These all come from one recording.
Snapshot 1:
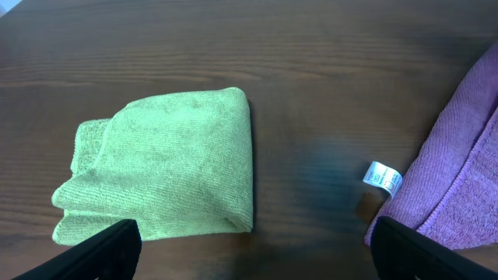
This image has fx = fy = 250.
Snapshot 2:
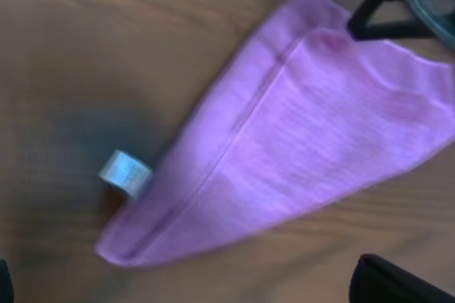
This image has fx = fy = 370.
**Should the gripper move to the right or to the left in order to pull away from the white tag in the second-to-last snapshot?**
left

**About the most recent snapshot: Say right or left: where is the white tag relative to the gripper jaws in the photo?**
left

